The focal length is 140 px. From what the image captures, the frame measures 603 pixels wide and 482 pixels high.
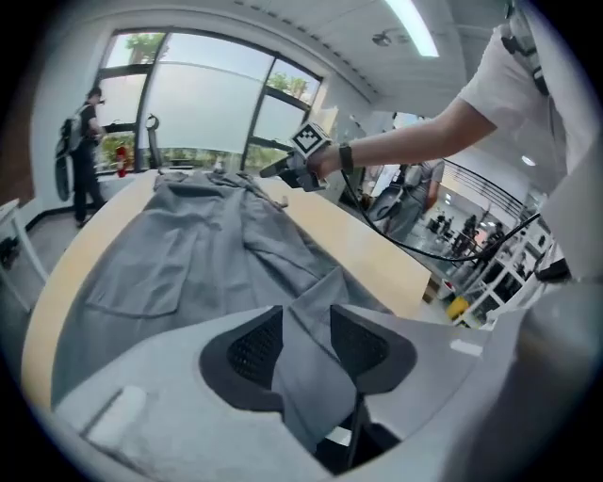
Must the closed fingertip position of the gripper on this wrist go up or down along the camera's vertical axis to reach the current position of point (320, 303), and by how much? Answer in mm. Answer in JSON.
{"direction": "down", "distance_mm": 51}

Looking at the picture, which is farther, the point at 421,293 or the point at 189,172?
the point at 189,172

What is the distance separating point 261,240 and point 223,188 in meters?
0.284

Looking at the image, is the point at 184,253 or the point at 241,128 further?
the point at 241,128

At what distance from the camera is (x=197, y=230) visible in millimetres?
247

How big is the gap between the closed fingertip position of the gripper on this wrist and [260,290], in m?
0.121

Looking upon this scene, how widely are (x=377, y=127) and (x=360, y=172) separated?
1.298 meters

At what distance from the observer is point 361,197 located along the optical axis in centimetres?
324.9

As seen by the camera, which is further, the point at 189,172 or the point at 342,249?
the point at 189,172

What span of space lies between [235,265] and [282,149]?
2.639m

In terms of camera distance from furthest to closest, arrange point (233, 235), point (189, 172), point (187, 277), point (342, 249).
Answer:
point (189, 172)
point (342, 249)
point (233, 235)
point (187, 277)

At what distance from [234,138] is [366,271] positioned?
249.9 centimetres

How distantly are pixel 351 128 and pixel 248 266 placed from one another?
2.599 metres

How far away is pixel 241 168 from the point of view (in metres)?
2.080

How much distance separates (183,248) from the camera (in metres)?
0.197

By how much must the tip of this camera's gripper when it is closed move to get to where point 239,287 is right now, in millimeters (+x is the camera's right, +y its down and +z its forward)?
(-101, 20, 81)

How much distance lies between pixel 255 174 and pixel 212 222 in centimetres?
244.3

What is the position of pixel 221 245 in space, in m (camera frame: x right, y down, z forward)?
(-0.150, 0.015, 0.240)

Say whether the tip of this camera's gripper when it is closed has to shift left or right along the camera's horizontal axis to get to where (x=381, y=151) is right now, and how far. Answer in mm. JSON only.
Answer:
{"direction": "right", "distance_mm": 159}

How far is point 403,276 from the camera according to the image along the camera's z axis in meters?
0.363

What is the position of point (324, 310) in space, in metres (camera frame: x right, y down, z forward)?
(0.033, 0.113, 0.203)

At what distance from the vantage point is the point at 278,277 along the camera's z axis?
23.1 centimetres

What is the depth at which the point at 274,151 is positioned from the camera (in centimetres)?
226.0

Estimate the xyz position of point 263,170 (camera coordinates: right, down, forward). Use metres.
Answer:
(-0.104, -0.173, 0.342)

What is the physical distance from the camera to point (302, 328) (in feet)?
0.572

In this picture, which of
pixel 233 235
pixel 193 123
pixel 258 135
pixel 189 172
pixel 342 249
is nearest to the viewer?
pixel 233 235

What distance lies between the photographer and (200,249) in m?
0.210
